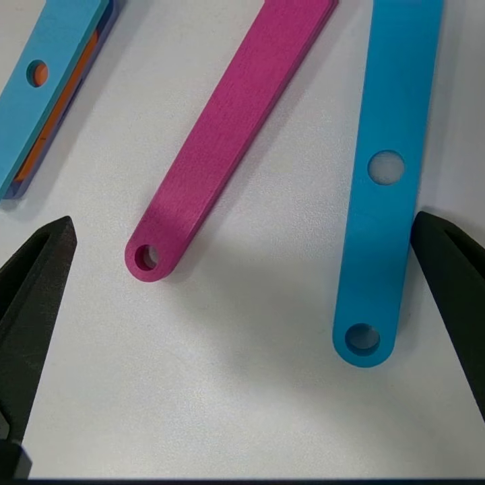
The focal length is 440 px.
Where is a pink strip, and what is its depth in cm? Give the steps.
Position in the image: (288, 24)
Endpoints: (200, 116), (248, 146)
Span in pixels = √((248 − 200)² + (146 − 116)²) = 57 px
Actual span ≈ 1.8 cm
Distance = focal length × actual span ÷ span in pixels = 440 × 1.8 ÷ 57 = 13.9 cm
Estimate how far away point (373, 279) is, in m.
0.127
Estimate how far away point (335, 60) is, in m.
0.133
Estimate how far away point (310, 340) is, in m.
0.139
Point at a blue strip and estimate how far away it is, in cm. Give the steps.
Position in the image: (405, 22)
Endpoints: (352, 177), (418, 185)
Span in pixels = √((418 − 352)² + (185 − 177)²) = 66 px
Actual span ≈ 1.8 cm
Distance = focal length × actual span ÷ span in pixels = 440 × 1.8 ÷ 66 = 12.0 cm
